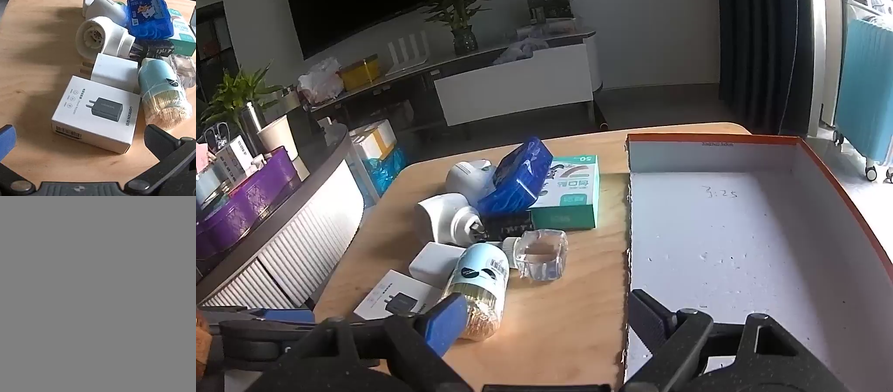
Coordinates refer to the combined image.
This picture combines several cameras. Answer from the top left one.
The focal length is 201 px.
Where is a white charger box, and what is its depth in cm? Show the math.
Pixel: (95, 112)
Edge pixels: (59, 103), (135, 125)
Apparent span = sqrt((135 - 59)^2 + (125 - 103)^2) = 79 px
Actual span: about 7.2 cm
Distance from the camera = focal length * actual span / apparent span = 201 * 7.2 / 79 = 18.3 cm
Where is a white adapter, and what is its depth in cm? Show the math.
Pixel: (115, 72)
Edge pixels: (93, 66), (138, 77)
Apparent span = sqrt((138 - 93)^2 + (77 - 66)^2) = 46 px
Actual span: about 5.0 cm
Distance from the camera = focal length * actual span / apparent span = 201 * 5.0 / 46 = 21.8 cm
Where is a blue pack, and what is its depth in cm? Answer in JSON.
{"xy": [150, 16], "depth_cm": 24.4}
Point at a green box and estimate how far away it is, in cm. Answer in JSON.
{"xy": [183, 35], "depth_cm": 27.0}
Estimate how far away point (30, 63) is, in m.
0.252
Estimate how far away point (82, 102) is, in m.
0.186
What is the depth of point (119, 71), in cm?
21.6
